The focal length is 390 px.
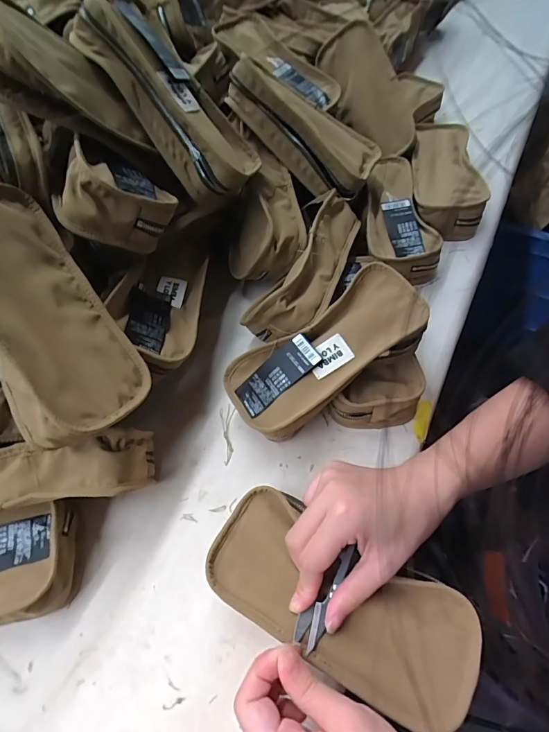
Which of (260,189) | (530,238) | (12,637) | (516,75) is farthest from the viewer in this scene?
(530,238)

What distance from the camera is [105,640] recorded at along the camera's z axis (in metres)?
0.31

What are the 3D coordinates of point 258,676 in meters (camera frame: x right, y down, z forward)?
(-0.010, 0.185, 0.232)

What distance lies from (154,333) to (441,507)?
0.28 m

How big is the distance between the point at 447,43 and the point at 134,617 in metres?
0.99

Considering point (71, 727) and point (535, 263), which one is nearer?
point (71, 727)

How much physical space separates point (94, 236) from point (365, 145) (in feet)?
1.11

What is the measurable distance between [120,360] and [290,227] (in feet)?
0.76

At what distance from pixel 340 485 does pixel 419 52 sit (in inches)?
29.92

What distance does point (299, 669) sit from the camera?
0.23m

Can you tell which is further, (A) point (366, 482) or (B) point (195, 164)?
(B) point (195, 164)

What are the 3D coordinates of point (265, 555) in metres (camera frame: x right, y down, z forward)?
(-0.007, 0.141, 0.289)

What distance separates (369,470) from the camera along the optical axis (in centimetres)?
29.7

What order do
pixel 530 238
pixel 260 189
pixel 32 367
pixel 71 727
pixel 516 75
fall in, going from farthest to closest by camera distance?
pixel 530 238 > pixel 516 75 > pixel 260 189 > pixel 71 727 > pixel 32 367

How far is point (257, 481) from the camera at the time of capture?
0.37m

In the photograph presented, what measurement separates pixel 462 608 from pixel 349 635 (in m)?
0.08

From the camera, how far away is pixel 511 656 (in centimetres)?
38.6

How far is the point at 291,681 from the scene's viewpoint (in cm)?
23.0

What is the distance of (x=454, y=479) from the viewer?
29.4 cm

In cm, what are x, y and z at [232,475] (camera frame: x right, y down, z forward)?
(-4.0, 10.4, 37.1)

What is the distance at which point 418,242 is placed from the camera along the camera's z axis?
1.463 feet

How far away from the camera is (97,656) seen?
30.6 centimetres

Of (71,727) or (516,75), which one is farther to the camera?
(516,75)
